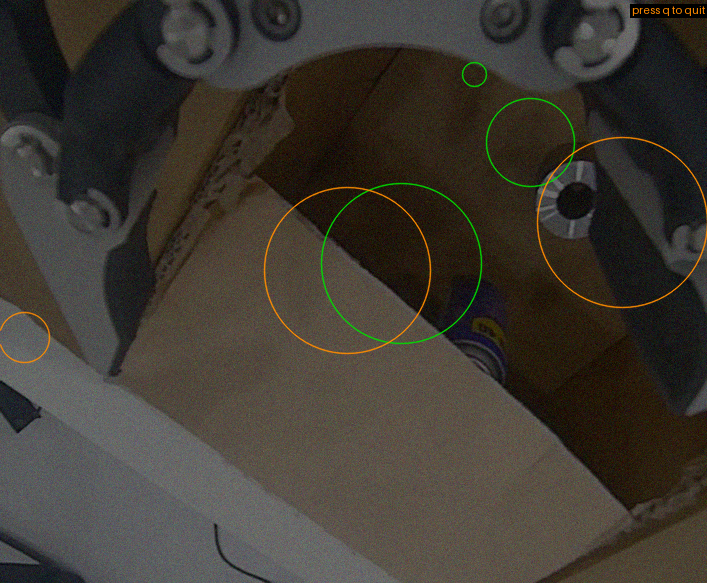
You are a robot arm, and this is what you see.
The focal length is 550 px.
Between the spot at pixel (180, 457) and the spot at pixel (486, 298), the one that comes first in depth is the spot at pixel (486, 298).
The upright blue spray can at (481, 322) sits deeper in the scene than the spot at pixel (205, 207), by 2.9 inches.
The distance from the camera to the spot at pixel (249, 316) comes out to 9.9 inches.
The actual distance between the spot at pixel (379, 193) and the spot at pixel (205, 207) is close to 6.0 inches.
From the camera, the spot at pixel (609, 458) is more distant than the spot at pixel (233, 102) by 3.0 inches.
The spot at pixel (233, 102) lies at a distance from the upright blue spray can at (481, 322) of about 6.7 inches.
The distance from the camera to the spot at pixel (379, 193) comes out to 14.1 inches.
